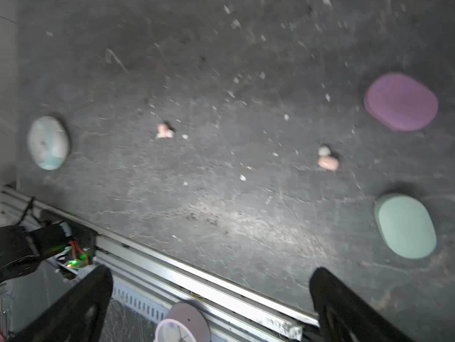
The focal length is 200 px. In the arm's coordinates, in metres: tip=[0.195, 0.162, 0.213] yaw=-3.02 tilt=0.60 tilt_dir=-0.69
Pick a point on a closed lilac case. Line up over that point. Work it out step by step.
Closed lilac case: at (400, 102)
Spot straight below the gripper: (274, 192)
Offset right in the picture: about 0.123 m
Offset up in the picture: about 0.098 m
Picture right, in the arm's axes = (cos(yaw), sin(yaw)) = (cos(-3.02), sin(-3.02)) = (-0.993, -0.121)
Picture up, in the arm's axes = (-sin(yaw), cos(yaw)) = (0.121, -0.993)
Move = offset right * picture right + offset up * picture up = 0.123 * (-0.993, -0.121) + 0.098 * (0.121, -0.993) = (-0.110, -0.112) m
Target = tip + move = (0.195, 0.162) + (-0.110, -0.112) = (0.085, 0.050) m
Length of the move = sqrt((-0.110)^2 + (-0.112)^2) = 0.157 m
Lined up to begin with (within 0.02 m)? 0.157 >= 0.02, so no
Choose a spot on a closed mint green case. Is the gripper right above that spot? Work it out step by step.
Closed mint green case: at (405, 226)
Spot straight below the gripper: (274, 192)
Offset right in the picture: about 0.131 m
Offset up in the picture: about -0.017 m
Picture right, in the arm's axes = (cos(yaw), sin(yaw)) = (cos(-3.02), sin(-3.02)) = (-0.993, -0.121)
Picture up, in the arm's axes = (-sin(yaw), cos(yaw)) = (0.121, -0.993)
Move = offset right * picture right + offset up * picture up = 0.131 * (-0.993, -0.121) + (-0.017) * (0.121, -0.993) = (-0.132, 0.001) m
Target = tip + move = (0.195, 0.162) + (-0.132, 0.001) = (0.063, 0.163) m
Length of the move = sqrt((-0.132)^2 + 0.001^2) = 0.132 m
Lined up (within 0.02 m)? 0.132 >= 0.02, so no
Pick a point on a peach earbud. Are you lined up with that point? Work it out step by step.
Peach earbud: at (328, 163)
Spot straight below the gripper: (274, 192)
Offset right in the picture: about 0.063 m
Offset up in the picture: about 0.039 m
Picture right, in the arm's axes = (cos(yaw), sin(yaw)) = (cos(-3.02), sin(-3.02)) = (-0.993, -0.121)
Picture up, in the arm's axes = (-sin(yaw), cos(yaw)) = (0.121, -0.993)
Move = offset right * picture right + offset up * picture up = 0.063 * (-0.993, -0.121) + 0.039 * (0.121, -0.993) = (-0.058, -0.046) m
Target = tip + move = (0.195, 0.162) + (-0.058, -0.046) = (0.137, 0.116) m
Length of the move = sqrt((-0.058)^2 + (-0.046)^2) = 0.074 m
Lined up (within 0.02 m)? 0.074 >= 0.02, so no
